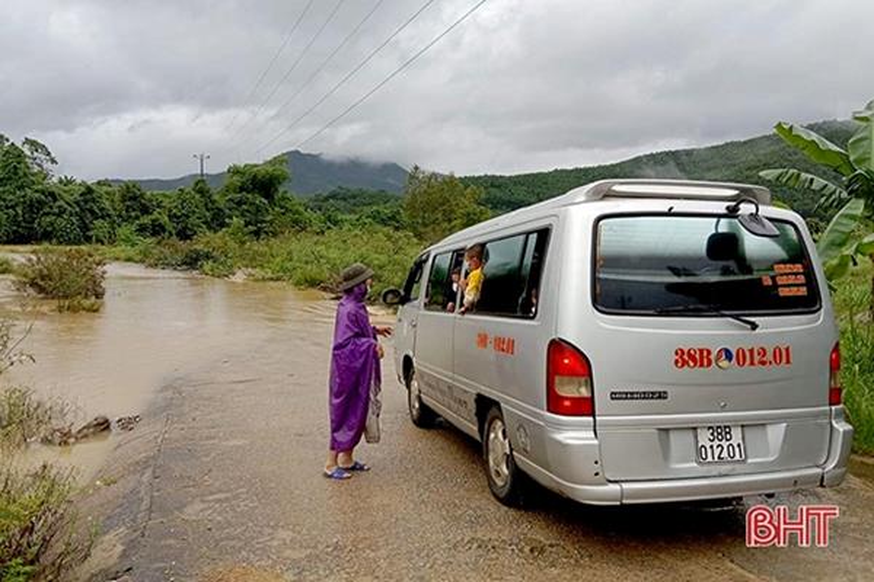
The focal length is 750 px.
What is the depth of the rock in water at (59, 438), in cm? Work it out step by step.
Edges: (41, 441), (77, 437)
Physical size ≈ 38.4 cm
Size in pixels = √((77 - 41)² + (441 - 437)²) = 36 px
Depth = focal length × physical size / size in pixels = 750 × 38.4 / 36 = 800.0 cm
